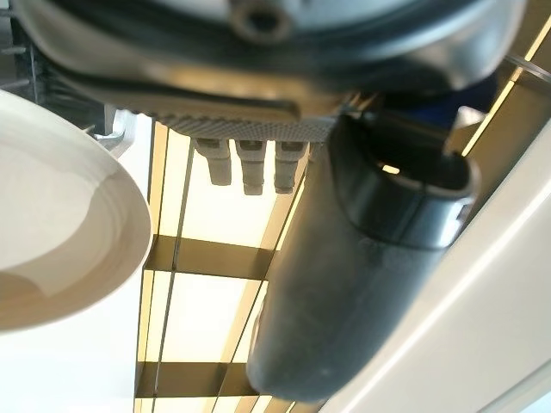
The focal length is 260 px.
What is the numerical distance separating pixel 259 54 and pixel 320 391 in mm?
87

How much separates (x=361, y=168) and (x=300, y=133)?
3.5 cm

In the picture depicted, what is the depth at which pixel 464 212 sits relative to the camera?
5.2 cm

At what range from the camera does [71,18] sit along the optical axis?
0.042 m

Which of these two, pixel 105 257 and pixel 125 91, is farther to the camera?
pixel 105 257

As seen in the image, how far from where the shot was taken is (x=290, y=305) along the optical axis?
6.8cm

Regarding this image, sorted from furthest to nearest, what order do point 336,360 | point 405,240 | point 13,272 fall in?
1. point 13,272
2. point 336,360
3. point 405,240

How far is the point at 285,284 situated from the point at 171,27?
0.057 metres

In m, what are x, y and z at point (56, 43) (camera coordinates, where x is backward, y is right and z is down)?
(-0.045, -0.040, -0.031)

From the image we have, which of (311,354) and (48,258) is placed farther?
(48,258)

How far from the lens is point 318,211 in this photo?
5.5cm

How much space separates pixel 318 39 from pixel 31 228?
0.781ft

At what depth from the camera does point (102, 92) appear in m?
0.056

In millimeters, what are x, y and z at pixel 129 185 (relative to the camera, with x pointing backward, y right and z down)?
(-221, -132, -28)

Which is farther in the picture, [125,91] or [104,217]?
[104,217]

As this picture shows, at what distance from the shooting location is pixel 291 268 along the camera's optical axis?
64 millimetres

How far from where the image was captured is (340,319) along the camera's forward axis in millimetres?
63

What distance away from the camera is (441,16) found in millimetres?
36

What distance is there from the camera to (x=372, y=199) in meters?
0.047

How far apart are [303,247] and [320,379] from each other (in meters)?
0.043

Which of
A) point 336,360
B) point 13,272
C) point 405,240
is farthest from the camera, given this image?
point 13,272

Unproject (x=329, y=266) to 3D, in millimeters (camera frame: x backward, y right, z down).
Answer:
(-57, 9, 10)

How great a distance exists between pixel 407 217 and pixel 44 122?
9.98 inches
